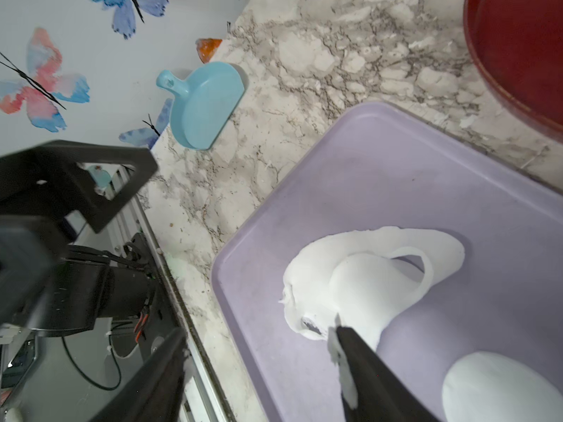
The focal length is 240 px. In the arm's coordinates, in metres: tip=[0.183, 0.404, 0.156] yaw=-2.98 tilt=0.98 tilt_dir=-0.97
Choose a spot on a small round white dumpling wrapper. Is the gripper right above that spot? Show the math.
Small round white dumpling wrapper: pixel (492, 389)
Where the gripper would land: (345, 328)
Gap right in the picture: about 0.088 m
Gap up in the picture: about -0.031 m
Picture right, in the arm's axes = (cos(yaw), sin(yaw)) = (cos(-2.98), sin(-2.98)) = (-0.987, -0.161)
Picture up, in the arm's axes = (-sin(yaw), cos(yaw)) = (0.161, -0.987)
Move = gap right * picture right + gap up * picture up = 0.088 * (-0.987, -0.161) + (-0.031) * (0.161, -0.987) = (-0.092, 0.016) m
Target = tip + move = (0.183, 0.404) + (-0.092, 0.016) = (0.091, 0.420) m
Distance to move = sqrt((-0.092)^2 + 0.016^2) = 0.093 m
Lined up (within 0.02 m)? 0.093 >= 0.02, so no
